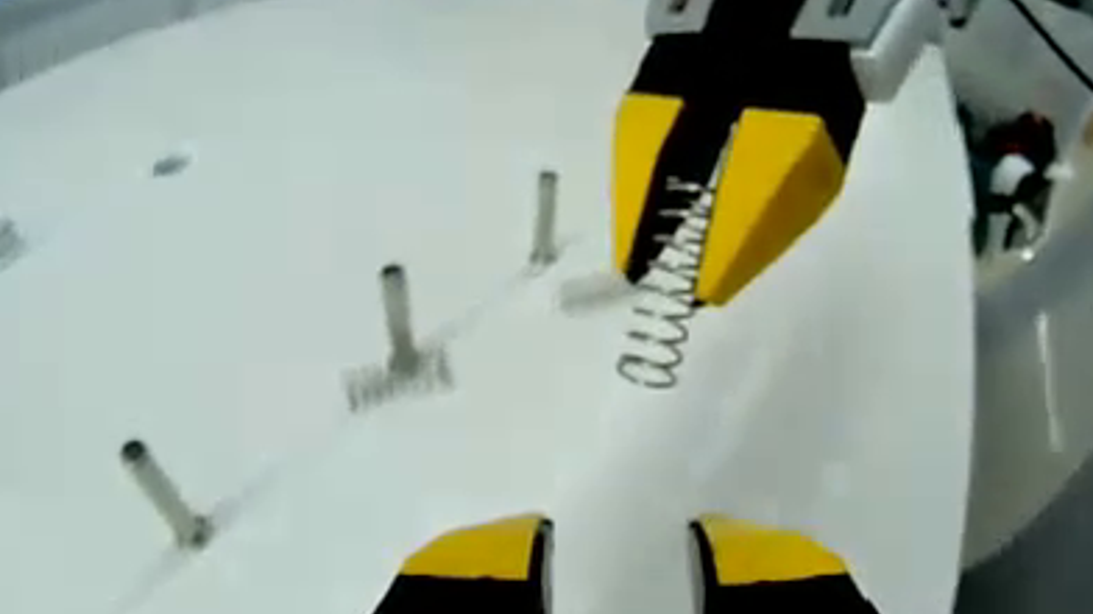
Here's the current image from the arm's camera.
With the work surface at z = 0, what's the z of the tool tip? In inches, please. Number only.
4.0
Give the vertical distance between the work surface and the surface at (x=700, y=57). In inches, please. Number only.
6.8
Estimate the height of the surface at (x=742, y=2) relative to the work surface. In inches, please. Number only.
7.4
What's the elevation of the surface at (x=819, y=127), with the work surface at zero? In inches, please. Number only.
6.8
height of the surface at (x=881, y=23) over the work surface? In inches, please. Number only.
7.7
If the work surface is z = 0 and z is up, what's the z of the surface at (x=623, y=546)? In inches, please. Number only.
0.0
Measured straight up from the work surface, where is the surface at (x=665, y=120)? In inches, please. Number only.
6.3
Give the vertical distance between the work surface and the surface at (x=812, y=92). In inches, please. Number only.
6.9
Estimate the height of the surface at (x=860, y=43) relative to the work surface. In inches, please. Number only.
7.5
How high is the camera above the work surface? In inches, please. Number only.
8.4
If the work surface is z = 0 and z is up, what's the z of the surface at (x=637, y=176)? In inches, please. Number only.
5.8
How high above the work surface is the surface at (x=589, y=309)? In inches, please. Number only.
0.0
